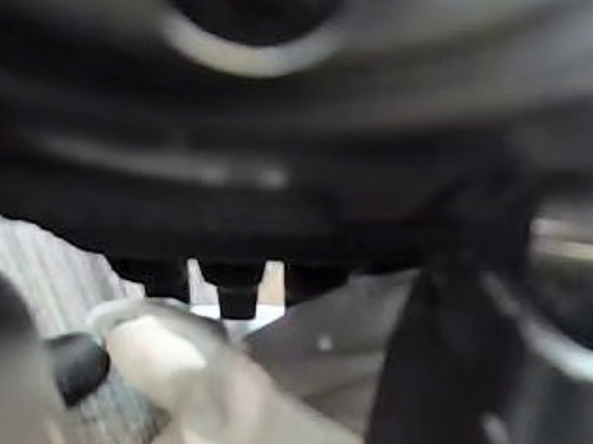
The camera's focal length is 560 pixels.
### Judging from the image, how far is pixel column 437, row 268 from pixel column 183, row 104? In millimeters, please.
Around 30 mm

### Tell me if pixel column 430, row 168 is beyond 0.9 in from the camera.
Yes

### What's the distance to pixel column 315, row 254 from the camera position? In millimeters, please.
Around 77 mm

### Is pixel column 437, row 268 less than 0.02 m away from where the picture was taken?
No

